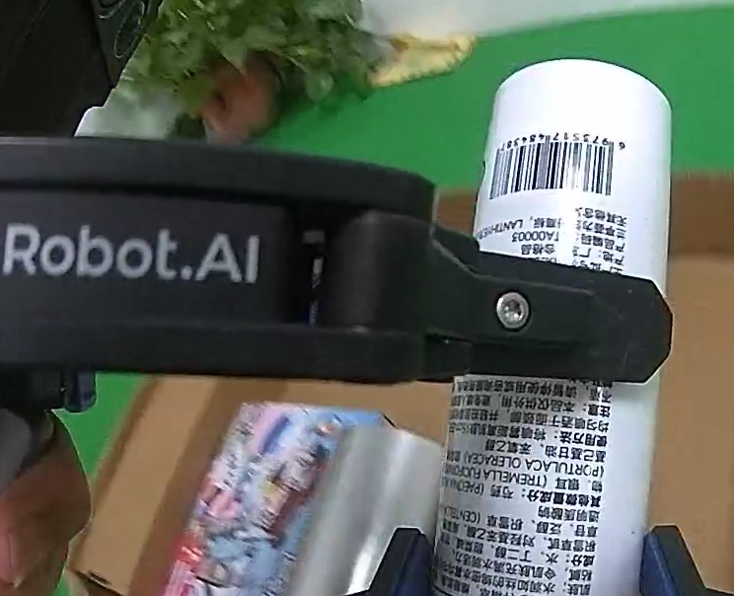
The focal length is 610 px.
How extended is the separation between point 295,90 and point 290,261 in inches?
34.47

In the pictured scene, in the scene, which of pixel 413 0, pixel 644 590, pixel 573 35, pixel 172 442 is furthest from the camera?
pixel 413 0

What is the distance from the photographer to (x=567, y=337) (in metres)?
0.084

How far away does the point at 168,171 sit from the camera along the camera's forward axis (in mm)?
59

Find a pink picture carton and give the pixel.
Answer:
[249,527]

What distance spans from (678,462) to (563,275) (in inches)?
7.30

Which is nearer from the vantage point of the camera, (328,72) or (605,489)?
(605,489)

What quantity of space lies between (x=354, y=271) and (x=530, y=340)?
0.029 meters

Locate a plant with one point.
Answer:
[259,14]

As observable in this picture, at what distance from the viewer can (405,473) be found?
24.4 cm

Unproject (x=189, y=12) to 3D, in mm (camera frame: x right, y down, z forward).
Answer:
(-262, -385, 743)

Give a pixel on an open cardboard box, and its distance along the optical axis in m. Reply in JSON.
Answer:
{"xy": [732, 311], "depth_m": 0.255}

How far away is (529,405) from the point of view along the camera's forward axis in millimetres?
99

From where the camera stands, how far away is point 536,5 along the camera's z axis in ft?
2.447

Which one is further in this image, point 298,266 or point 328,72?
point 328,72

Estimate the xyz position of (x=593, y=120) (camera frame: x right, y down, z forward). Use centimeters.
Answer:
(4.2, -3.5, 10.8)

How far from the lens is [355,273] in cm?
6.7

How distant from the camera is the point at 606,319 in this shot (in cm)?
8.8

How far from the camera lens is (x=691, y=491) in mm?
213

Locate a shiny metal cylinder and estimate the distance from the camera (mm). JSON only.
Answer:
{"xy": [377, 487], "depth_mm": 241}

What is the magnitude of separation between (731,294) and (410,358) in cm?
26.0
